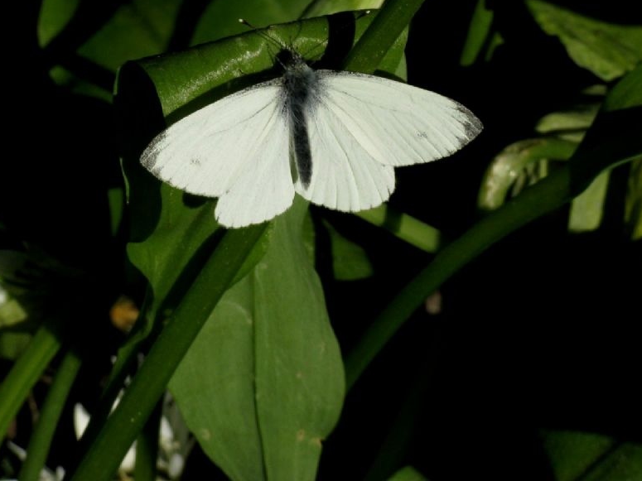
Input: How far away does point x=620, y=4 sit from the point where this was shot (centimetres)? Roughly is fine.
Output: 20 centimetres
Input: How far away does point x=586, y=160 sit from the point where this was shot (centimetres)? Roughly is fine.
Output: 15 centimetres
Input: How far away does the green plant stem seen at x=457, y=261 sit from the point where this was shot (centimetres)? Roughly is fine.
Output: 16 centimetres
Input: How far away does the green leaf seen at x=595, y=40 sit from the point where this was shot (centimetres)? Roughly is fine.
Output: 19 centimetres
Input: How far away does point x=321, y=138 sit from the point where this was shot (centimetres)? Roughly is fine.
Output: 17 centimetres
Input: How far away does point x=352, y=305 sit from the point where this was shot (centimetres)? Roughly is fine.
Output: 20 centimetres
